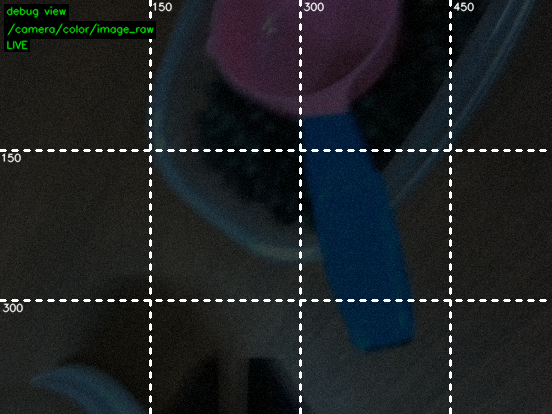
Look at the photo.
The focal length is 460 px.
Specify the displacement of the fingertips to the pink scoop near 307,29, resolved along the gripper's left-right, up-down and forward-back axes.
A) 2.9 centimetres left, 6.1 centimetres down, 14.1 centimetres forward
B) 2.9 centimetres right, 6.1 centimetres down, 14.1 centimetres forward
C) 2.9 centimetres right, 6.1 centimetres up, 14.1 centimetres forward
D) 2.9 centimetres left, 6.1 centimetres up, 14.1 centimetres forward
C)
